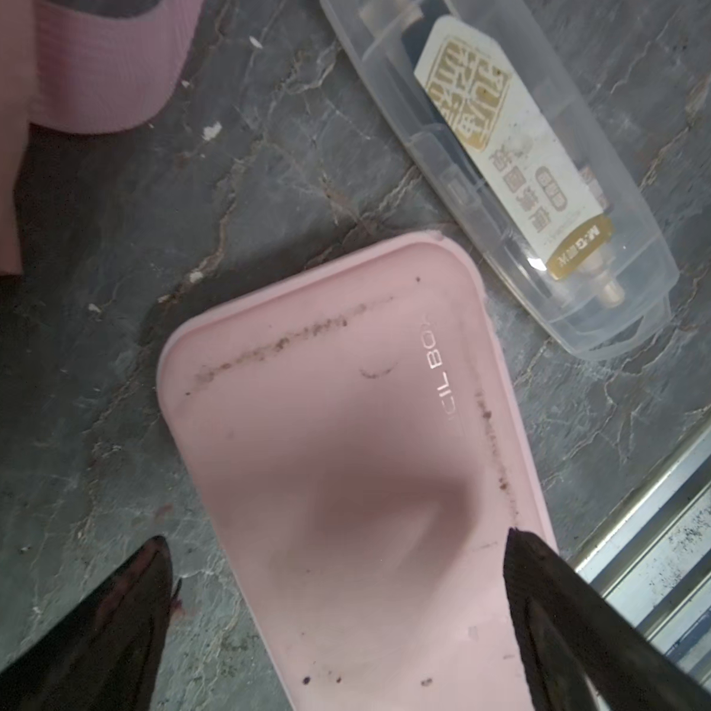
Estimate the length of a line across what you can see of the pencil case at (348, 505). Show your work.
True span ~ 9.4 cm
Opposite edges: (218, 543), (531, 454)
Span in pixels = sqrt((531 - 218)**2 + (543 - 454)**2) = 325 px
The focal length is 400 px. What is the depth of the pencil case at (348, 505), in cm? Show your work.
Depth = focal length * true span / span in pixels = 400 * 9.4 / 325 = 11.6 cm
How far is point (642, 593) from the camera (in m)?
0.158
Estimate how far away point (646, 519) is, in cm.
15.3
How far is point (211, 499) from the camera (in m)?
0.110
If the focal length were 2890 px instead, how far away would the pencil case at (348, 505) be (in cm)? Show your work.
Depth = focal length * true span / span in pixels = 2890 * 9.4 / 325 = 83.6 cm
